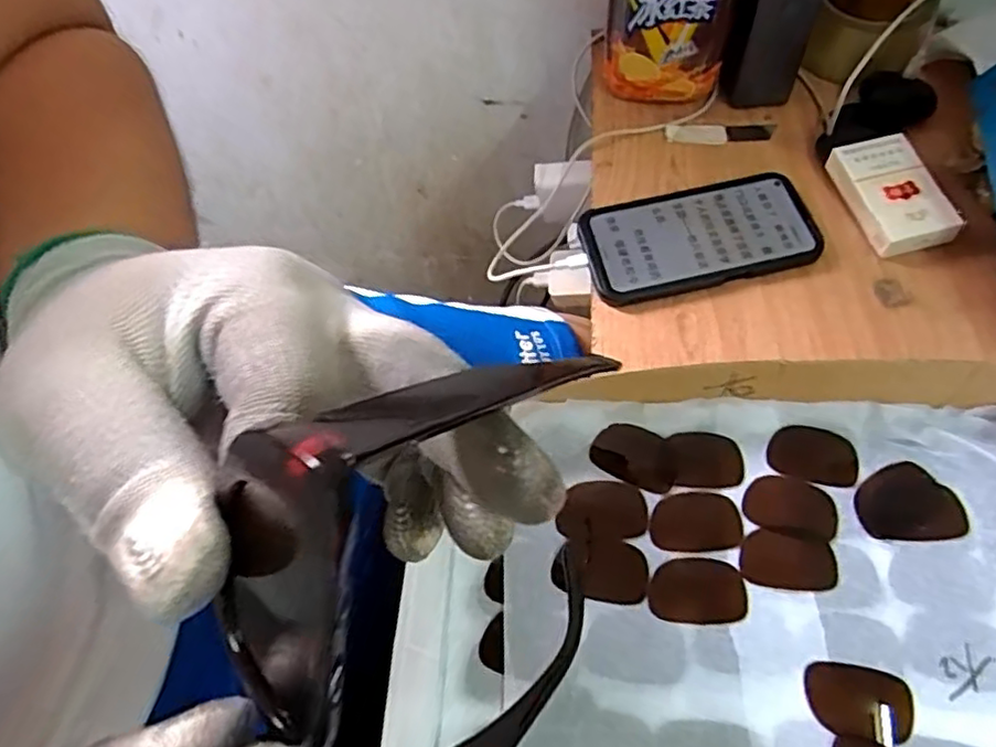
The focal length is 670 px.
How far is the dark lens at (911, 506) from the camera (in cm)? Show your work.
Edge pixels: (854, 507), (965, 508)
Physical size ≈ 6.2 cm
Size in pixels = √((965 - 854)² + (508 - 507)²) = 111 px
Distance = focal length × physical size / size in pixels = 670 × 6.2 / 111 = 37.4 cm
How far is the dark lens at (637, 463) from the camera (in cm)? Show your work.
Edge pixels: (592, 442), (675, 478)
Physical size ≈ 5.2 cm
Size in pixels = √((675 - 592)² + (478 - 442)²) = 90 px
Distance = focal length × physical size / size in pixels = 670 × 5.2 / 90 = 38.7 cm
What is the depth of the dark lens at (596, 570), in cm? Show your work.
Edge pixels: (553, 561), (648, 577)
Physical size ≈ 5.2 cm
Size in pixels = √((648 - 553)² + (577 - 561)²) = 96 px
Distance = focal length × physical size / size in pixels = 670 × 5.2 / 96 = 36.3 cm
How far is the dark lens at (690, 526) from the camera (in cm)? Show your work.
Edge pixels: (649, 522), (742, 522)
Physical size ≈ 5.1 cm
Size in pixels = 742 - 649 = 93 px
Distance = focal length × physical size / size in pixels = 670 × 5.1 / 93 = 36.7 cm
